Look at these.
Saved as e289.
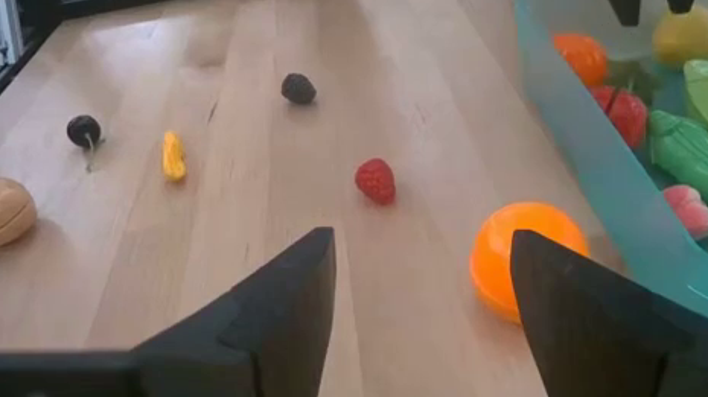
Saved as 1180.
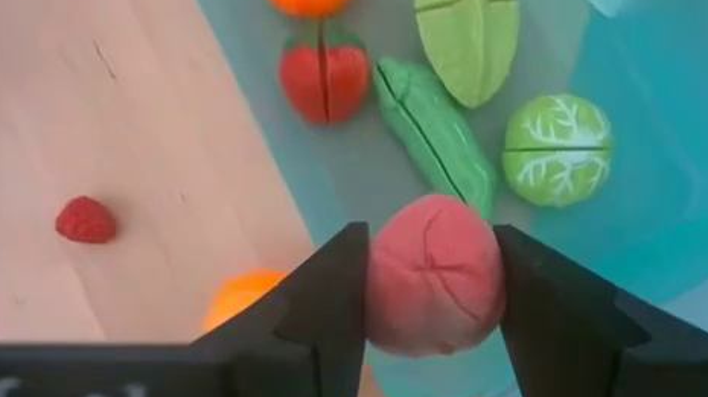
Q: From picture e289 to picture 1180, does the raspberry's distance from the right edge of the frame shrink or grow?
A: Grow.
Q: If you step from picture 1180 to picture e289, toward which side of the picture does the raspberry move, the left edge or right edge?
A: Right edge.
